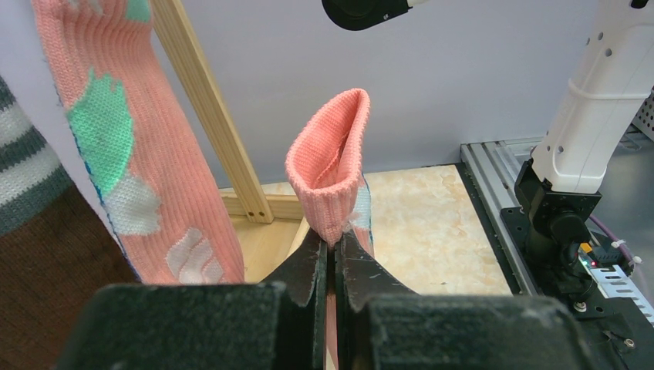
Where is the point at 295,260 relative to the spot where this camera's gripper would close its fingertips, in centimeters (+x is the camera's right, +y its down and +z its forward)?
(-1.1, 0.3, -5.3)

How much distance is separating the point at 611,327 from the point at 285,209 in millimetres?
483

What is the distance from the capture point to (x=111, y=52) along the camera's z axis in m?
0.129

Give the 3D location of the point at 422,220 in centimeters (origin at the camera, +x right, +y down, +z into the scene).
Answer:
(15.6, 6.1, 57.7)

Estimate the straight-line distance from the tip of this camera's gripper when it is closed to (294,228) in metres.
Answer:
0.457

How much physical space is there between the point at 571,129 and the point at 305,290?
0.378 m

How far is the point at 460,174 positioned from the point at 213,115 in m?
0.483

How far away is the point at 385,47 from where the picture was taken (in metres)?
0.622

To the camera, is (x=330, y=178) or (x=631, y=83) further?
(x=631, y=83)

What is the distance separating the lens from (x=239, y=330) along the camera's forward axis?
0.103ft

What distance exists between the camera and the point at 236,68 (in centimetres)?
66.2

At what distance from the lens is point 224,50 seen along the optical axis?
25.29 inches

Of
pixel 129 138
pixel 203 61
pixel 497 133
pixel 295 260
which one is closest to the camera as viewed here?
pixel 295 260

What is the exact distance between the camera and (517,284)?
0.458 meters

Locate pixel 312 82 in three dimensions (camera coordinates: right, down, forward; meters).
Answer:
(-0.040, -0.207, 0.671)

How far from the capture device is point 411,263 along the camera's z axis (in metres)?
0.510

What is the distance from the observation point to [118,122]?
0.131m

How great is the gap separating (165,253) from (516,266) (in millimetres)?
474

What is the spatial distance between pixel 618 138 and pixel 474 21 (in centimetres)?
35.3

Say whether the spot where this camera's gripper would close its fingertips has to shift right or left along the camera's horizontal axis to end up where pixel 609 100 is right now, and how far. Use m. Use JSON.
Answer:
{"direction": "right", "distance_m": 0.263}

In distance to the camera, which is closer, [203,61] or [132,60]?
[132,60]

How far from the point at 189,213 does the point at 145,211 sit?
0.024m

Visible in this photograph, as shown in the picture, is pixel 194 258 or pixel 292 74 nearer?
pixel 194 258

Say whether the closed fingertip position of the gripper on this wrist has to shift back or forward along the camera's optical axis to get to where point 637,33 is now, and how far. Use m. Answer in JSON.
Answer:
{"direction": "forward", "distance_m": 0.125}

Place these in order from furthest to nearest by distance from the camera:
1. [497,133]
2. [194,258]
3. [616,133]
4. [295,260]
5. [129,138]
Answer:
[497,133] → [616,133] → [194,258] → [129,138] → [295,260]

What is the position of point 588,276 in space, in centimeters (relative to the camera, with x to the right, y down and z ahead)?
(33.3, 11.9, 42.9)

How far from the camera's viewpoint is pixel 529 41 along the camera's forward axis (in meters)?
0.599
